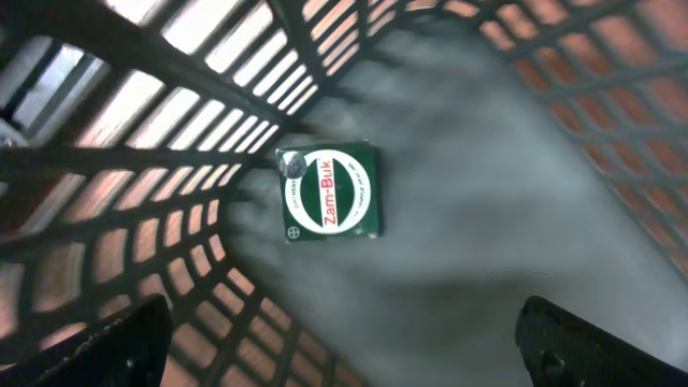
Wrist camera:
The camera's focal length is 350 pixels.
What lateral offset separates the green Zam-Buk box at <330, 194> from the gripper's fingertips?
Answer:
Left 0.010m
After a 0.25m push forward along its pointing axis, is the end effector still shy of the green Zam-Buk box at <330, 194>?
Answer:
Nope
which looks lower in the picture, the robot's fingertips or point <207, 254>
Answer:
The robot's fingertips
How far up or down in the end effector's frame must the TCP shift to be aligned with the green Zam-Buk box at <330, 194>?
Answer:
Down 0.030m
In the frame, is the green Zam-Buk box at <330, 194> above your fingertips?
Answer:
Yep
